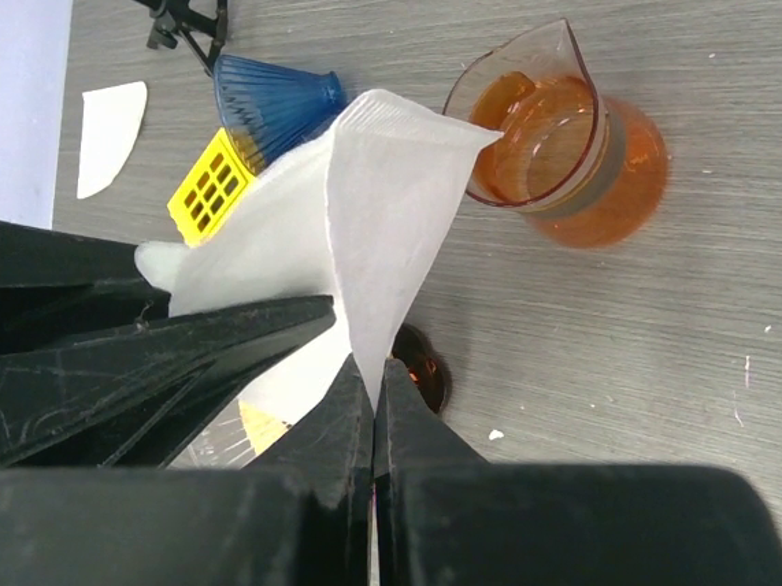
**Please report the distance between the lens and the blue ribbed cone @ (281, 102).
Options: 0.274 m | 0.438 m**
0.438 m

**How far is the blue ribbed cone @ (281, 102) laterally from where the fingertips are?
Options: 0.075 m to the right | 0.075 m to the left**
0.075 m to the left

